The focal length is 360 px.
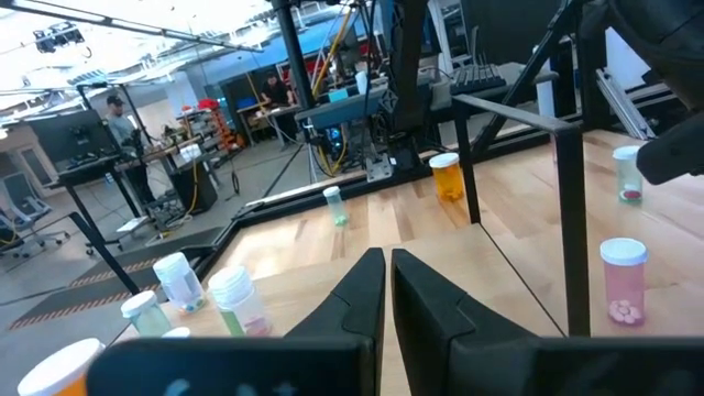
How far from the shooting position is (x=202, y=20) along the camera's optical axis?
4340 mm

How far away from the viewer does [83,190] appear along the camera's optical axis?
11.921ft

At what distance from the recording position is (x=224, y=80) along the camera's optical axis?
448.6cm

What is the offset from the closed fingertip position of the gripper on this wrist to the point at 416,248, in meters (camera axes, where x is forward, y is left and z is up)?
(0.252, -0.052, -0.028)

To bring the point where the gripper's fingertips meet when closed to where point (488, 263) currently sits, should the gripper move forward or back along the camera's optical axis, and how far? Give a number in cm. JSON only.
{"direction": "forward", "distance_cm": 18.9}

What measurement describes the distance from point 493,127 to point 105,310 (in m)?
2.72

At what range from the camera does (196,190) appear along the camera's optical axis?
3.83m

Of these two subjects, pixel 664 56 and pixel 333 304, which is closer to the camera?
pixel 333 304

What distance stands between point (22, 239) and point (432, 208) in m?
4.82

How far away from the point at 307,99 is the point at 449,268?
1.00 meters

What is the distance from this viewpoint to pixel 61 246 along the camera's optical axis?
158.47 inches

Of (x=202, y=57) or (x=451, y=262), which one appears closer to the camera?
(x=451, y=262)

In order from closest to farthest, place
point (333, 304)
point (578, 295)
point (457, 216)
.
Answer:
point (333, 304) < point (578, 295) < point (457, 216)

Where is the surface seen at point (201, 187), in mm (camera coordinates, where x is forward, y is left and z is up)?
(3876, 1672, 155)

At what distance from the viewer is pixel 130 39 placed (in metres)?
4.16

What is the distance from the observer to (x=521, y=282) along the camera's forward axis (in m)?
0.27

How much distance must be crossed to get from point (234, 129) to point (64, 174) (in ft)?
6.27

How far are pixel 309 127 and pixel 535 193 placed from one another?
2.751ft

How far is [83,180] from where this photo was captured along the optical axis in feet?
11.33

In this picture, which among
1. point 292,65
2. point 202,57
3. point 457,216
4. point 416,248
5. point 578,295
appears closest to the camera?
point 578,295

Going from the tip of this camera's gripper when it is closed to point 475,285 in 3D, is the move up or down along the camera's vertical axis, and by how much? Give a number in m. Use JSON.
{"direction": "down", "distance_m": 0.046}

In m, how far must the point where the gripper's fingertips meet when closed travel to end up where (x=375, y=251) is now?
0.01

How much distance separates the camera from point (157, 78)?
433.6cm

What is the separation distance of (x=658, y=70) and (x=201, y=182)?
4.10 metres

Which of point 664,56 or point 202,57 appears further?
point 202,57

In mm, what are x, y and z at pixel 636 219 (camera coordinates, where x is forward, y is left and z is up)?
(372, -297, -19)

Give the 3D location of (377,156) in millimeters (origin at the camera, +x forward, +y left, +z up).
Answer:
(804, -51, 101)
